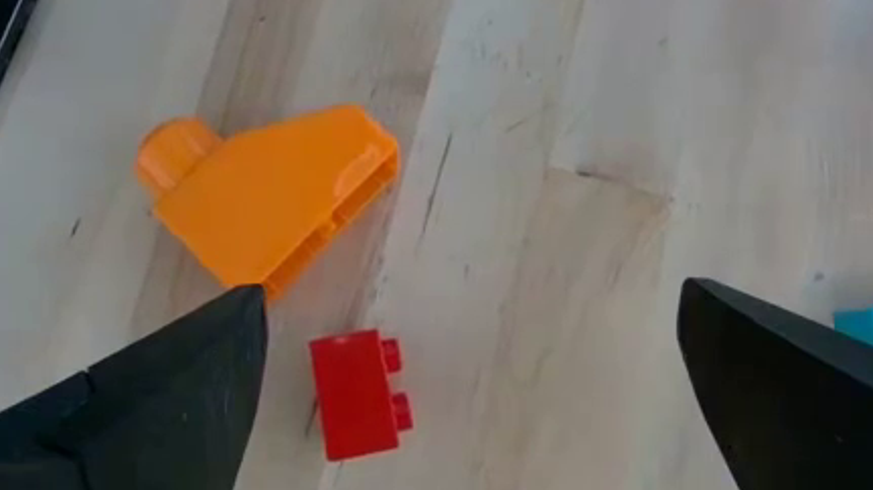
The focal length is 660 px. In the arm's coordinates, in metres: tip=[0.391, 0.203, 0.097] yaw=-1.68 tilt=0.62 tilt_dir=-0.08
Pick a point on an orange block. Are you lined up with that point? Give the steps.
Orange block: pixel (268, 191)
Going straight down, the gripper lands at: (465, 351)
Offset right in the picture ≈ -0.056 m
Offset up in the picture ≈ 0.042 m
Picture right, in the arm's axes = (cos(yaw), sin(yaw)) = (cos(-1.68), sin(-1.68)) = (-0.109, -0.994)
Picture up, in the arm's axes = (-sin(yaw), cos(yaw)) = (0.994, -0.109)
Move = offset right × picture right + offset up × picture up = -0.056 × (-0.109, -0.994) + 0.042 × (0.994, -0.109) = (0.048, 0.051) m
Target = tip + move = (0.391, 0.203) + (0.048, 0.051) = (0.439, 0.254) m
Distance to move = √(0.048² + 0.051²) = 0.070 m
Lined up (within 0.02 m)? 0.070 ≥ 0.02, so no
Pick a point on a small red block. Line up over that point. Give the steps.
Small red block: pixel (359, 393)
Going straight down, the gripper lands at: (465, 351)
Offset right in the picture ≈ -0.029 m
Offset up in the picture ≈ -0.012 m
Picture right, in the arm's axes = (cos(yaw), sin(yaw)) = (cos(-1.68), sin(-1.68)) = (-0.109, -0.994)
Picture up, in the arm's axes = (-sin(yaw), cos(yaw)) = (0.994, -0.109)
Move = offset right × picture right + offset up × picture up = -0.029 × (-0.109, -0.994) + (-0.012) × (0.994, -0.109) = (-0.009, 0.030) m
Target = tip + move = (0.391, 0.203) + (-0.009, 0.030) = (0.382, 0.233) m
Distance to move = √((-0.009)² + 0.030²) = 0.031 m
Lined up before moving (within 0.02 m)? 0.031 ≥ 0.02, so no
